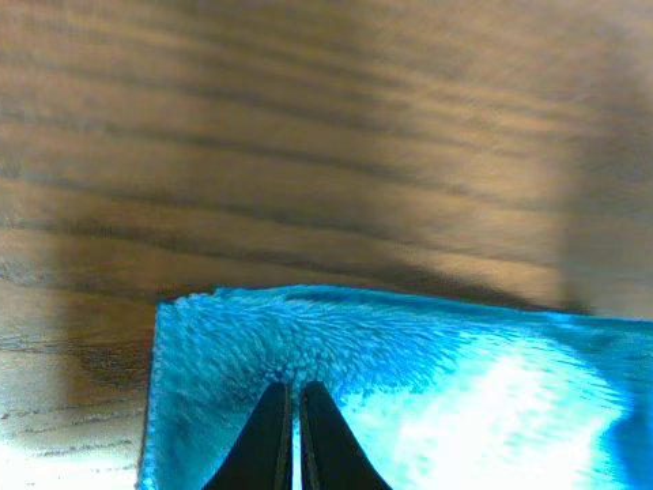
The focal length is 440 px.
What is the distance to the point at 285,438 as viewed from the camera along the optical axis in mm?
70

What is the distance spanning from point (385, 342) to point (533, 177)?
84mm

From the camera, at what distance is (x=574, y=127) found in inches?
6.59

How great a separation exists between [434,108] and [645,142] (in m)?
0.104

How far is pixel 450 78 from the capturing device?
14.2cm

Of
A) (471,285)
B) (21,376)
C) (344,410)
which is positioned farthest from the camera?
(471,285)

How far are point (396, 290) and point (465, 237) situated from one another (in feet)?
0.101

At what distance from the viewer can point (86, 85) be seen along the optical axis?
97 mm

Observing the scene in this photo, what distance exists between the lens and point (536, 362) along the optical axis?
0.138 meters

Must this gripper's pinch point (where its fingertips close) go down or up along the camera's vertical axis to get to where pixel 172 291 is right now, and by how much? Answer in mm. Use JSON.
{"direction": "up", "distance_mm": 22}

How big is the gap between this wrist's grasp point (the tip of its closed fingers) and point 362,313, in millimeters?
35

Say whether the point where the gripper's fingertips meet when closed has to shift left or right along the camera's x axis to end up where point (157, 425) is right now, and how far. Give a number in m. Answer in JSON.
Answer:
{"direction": "left", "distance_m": 0.032}

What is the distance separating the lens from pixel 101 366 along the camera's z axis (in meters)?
0.100

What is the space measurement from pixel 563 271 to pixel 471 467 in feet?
0.255

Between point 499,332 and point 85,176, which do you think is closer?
point 85,176

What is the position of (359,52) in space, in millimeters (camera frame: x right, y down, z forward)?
(9, -55, 128)

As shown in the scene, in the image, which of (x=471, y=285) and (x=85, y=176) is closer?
(x=85, y=176)

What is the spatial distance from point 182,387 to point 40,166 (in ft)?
0.198

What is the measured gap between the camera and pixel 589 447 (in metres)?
0.149

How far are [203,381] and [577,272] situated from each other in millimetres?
141

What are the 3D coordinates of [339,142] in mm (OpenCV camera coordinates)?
(3, -29, 126)

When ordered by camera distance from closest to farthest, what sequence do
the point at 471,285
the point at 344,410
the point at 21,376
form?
the point at 21,376 < the point at 344,410 < the point at 471,285

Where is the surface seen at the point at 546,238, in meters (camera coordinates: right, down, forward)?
(0.077, -0.002, 0.163)

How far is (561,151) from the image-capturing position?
0.165m

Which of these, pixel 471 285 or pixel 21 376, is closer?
pixel 21 376

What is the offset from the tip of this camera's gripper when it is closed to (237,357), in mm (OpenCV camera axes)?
(-13, -6, 12)

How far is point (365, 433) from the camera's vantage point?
0.120 metres
